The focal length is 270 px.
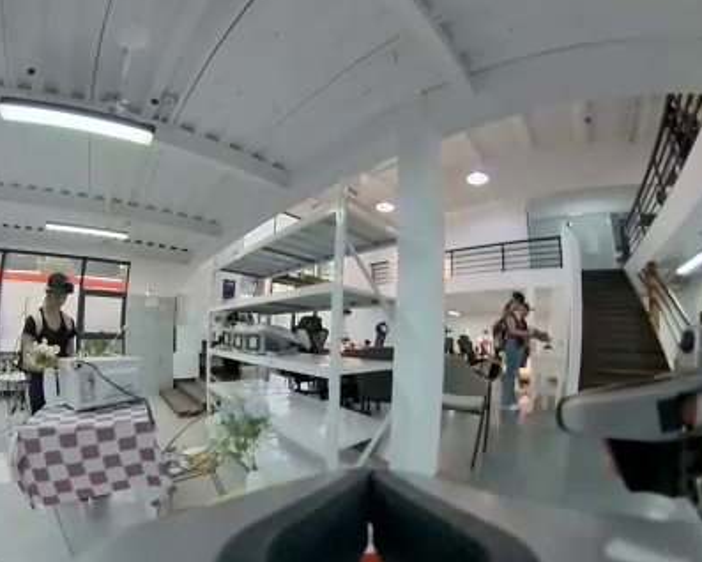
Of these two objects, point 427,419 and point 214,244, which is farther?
point 214,244

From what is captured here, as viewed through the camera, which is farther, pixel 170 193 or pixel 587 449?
pixel 170 193

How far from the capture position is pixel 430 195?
5.291 feet

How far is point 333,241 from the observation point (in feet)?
6.194

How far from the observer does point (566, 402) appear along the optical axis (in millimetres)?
131

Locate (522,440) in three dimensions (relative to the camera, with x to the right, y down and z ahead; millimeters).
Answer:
(1605, 1419, 1900)

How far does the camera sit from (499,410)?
2.830m

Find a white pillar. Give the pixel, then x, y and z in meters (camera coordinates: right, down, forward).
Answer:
[414, 311], at (0.360, 0.169, 1.476)

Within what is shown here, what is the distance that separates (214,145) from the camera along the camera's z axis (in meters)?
2.235

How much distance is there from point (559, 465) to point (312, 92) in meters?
3.326

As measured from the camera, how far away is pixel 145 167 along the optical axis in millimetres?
2460

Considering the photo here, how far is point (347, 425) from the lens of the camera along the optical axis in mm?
1541

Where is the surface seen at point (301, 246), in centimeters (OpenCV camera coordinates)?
(-36.5, -26.0, 199.6)

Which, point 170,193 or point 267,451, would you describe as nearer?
point 267,451

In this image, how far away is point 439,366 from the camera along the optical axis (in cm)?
146.4

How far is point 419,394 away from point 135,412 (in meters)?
1.525

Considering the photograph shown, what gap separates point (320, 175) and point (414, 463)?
241.3 cm

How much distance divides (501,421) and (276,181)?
353.1 centimetres
